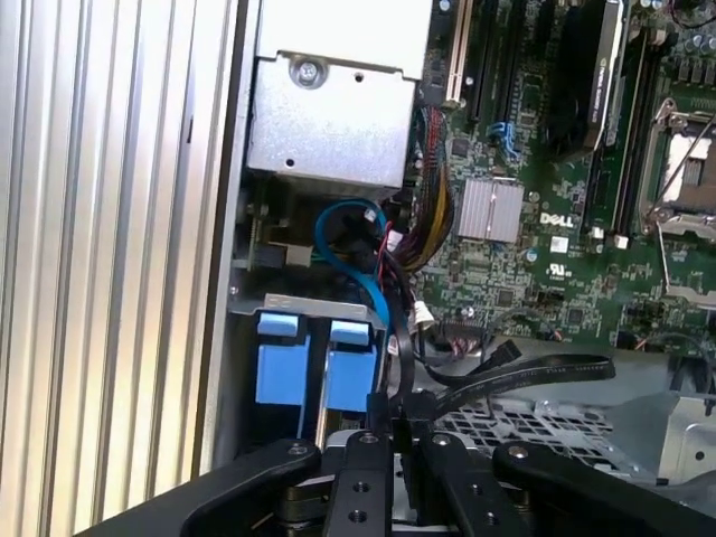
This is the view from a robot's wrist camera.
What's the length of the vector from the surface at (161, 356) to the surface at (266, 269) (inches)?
7.1 inches
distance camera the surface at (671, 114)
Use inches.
12.8 inches
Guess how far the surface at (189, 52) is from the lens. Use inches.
12.8 inches
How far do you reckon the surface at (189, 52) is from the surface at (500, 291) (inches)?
11.5 inches
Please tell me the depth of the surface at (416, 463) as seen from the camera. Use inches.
4.7 inches
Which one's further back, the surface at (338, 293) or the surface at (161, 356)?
the surface at (161, 356)
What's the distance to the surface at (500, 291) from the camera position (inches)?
13.1 inches
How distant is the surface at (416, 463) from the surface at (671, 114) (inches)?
13.5 inches
